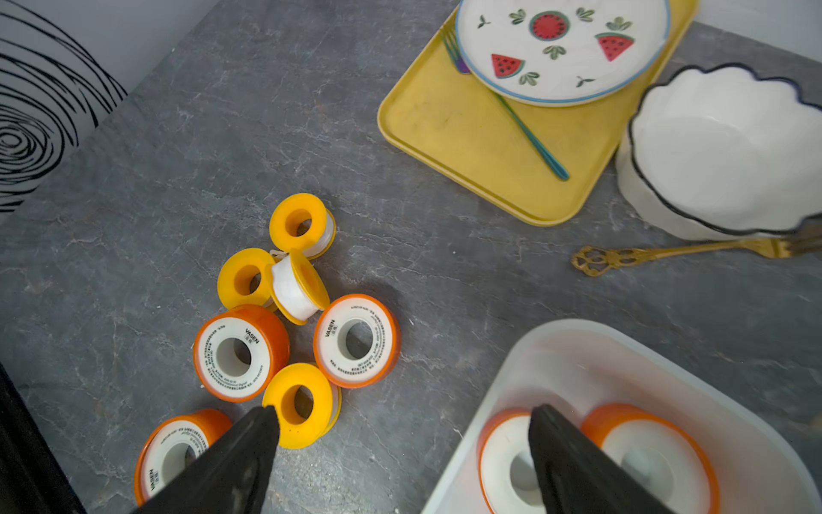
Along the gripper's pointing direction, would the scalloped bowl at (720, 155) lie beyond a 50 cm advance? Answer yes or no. no
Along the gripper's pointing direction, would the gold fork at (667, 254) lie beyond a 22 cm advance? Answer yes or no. no
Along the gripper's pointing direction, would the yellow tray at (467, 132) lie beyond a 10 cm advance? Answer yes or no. yes
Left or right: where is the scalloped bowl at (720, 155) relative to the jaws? Measured against the claw, the scalloped bowl at (720, 155) lies right.
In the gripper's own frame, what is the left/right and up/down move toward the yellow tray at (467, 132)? Aligning the claw with the yellow tray at (467, 132) in the gripper frame takes 6.5 cm to the right and 6.1 cm up.
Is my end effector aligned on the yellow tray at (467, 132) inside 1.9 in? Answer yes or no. no
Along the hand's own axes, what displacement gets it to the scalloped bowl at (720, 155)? Measured from the fingertips in gripper coordinates, the scalloped bowl at (720, 155) lies 27.2 cm to the right, 5.0 cm up and 19.7 cm forward.
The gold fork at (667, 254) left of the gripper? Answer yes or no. no
